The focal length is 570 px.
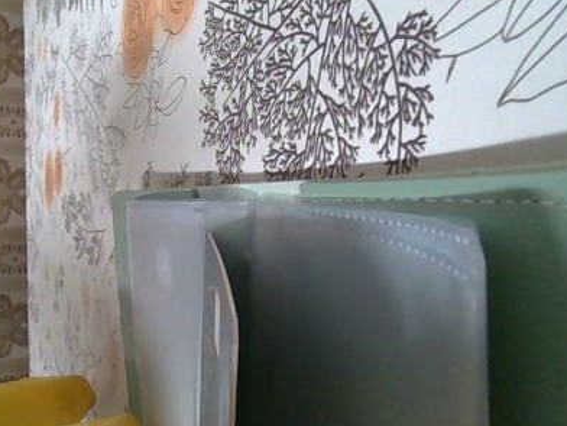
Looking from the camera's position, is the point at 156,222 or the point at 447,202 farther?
the point at 156,222

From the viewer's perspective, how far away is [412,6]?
0.084 m

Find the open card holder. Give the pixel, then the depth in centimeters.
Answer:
(376,352), 8.3 centimeters

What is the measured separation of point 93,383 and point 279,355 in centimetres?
18.8

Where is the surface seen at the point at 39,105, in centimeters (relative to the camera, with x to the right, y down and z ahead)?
(-18.1, -8.0, 41.0)

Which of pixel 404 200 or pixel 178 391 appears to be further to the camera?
pixel 178 391

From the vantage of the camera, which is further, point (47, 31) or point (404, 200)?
point (47, 31)

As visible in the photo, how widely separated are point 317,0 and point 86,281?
0.215 metres

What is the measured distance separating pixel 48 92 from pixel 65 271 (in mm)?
128

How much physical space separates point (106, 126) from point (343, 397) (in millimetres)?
182

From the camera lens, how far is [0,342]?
1.836 ft

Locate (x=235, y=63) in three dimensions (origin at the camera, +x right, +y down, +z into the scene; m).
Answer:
(-0.011, -0.034, 0.132)

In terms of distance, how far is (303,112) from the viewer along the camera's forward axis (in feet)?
0.352

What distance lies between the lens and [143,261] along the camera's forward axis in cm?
15.4

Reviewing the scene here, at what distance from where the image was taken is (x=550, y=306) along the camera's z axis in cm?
6.2

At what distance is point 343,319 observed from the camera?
0.296 feet

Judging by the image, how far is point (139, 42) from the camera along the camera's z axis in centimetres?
19.5

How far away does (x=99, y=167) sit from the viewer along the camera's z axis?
248 millimetres
